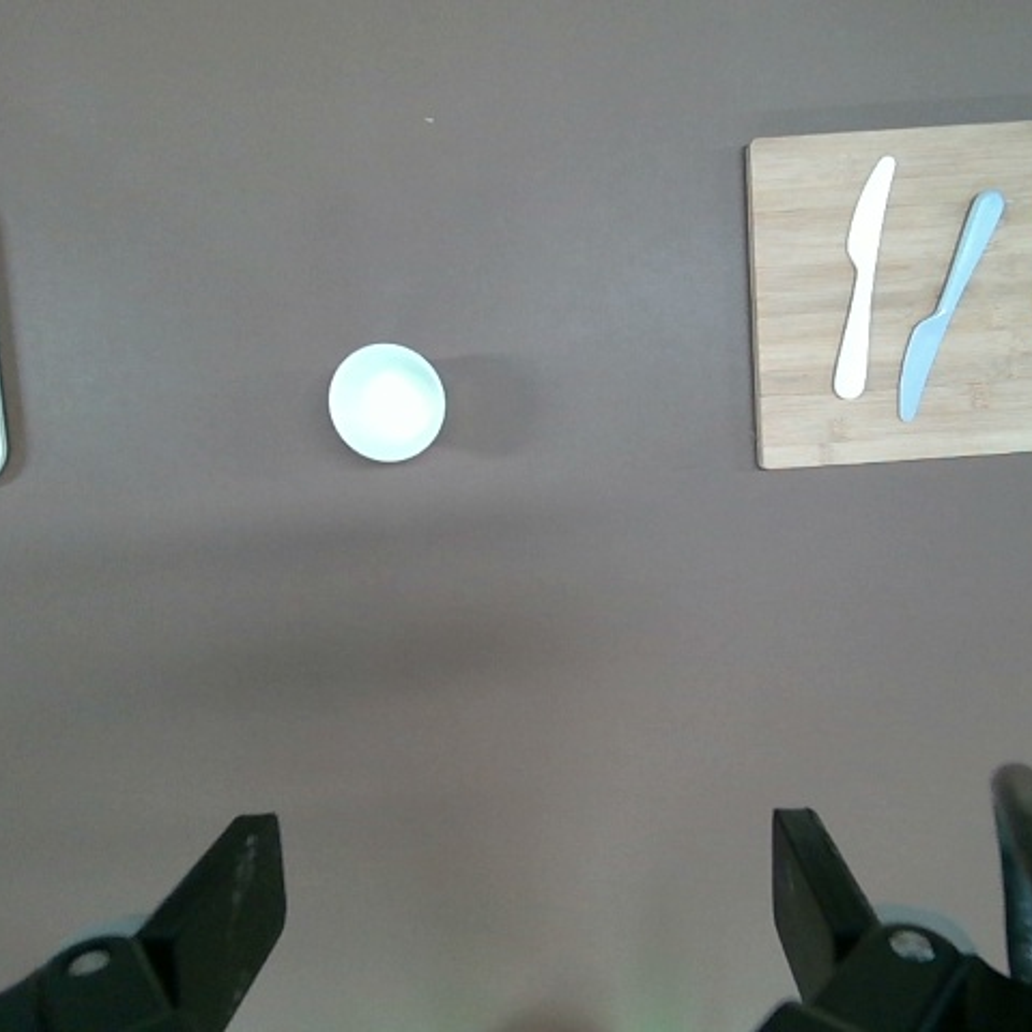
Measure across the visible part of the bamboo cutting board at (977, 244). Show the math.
Actual size ≈ 24.0 cm
Opposite edges: (970, 125), (990, 453)
Size in the image = √((990 − 970)² + (453 − 125)²) = 329 px
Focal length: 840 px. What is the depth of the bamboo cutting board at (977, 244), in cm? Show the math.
Distance = focal length × actual size / size in the image = 840 × 24.0 / 329 = 61.3 cm
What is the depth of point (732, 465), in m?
0.640
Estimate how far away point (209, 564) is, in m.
0.643
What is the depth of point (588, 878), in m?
0.688
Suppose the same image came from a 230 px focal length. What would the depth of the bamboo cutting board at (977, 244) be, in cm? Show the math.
Distance = focal length × actual size / size in the image = 230 × 24.0 / 329 = 16.8 cm
